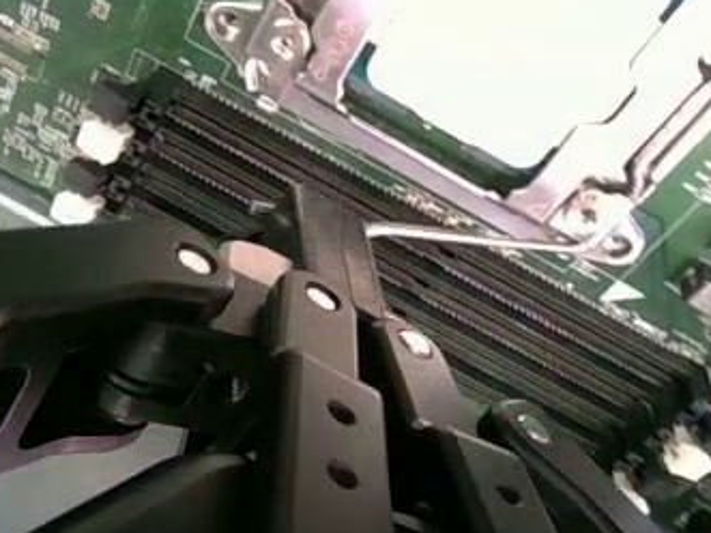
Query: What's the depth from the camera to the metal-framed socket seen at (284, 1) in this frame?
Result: 16.4 centimeters
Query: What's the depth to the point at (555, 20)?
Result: 15.7 centimeters
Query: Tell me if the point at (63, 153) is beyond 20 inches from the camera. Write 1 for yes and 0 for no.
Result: 0
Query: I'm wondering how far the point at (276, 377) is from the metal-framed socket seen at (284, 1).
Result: 9.2 centimeters
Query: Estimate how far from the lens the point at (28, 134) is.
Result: 19.6 centimeters
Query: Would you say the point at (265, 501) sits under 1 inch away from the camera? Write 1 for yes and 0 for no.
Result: 0
